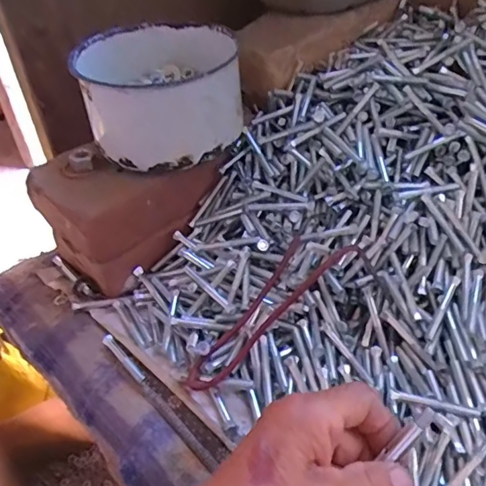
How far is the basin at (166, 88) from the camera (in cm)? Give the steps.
Endpoints: (68, 69), (239, 70)
Actual size ≈ 15.1 cm
Apparent size = √((239 - 68)² + (70 - 69)²) = 171 px
Focal length ≈ 510 px
Distance from the camera = focal length × actual size / apparent size = 510 × 15.1 / 171 = 45.0 cm
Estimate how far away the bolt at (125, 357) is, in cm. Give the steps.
Endpoints: (104, 336), (144, 381)
Actual size ≈ 4.6 cm
Apparent size = √((144 - 104)² + (381 - 336)²) = 60 px
Distance from the camera = focal length × actual size / apparent size = 510 × 4.6 / 60 = 39.1 cm
